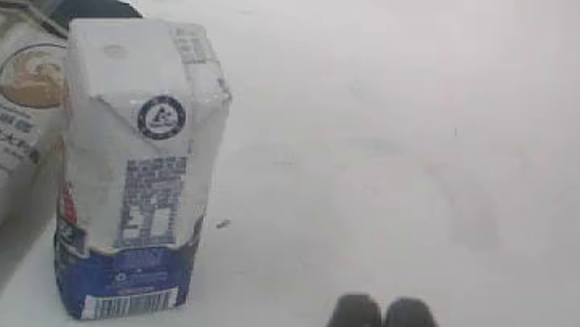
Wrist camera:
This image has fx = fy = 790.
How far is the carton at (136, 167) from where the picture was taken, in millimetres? 248 millimetres
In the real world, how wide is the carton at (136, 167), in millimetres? 46 millimetres
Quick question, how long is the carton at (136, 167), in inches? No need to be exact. 4 inches
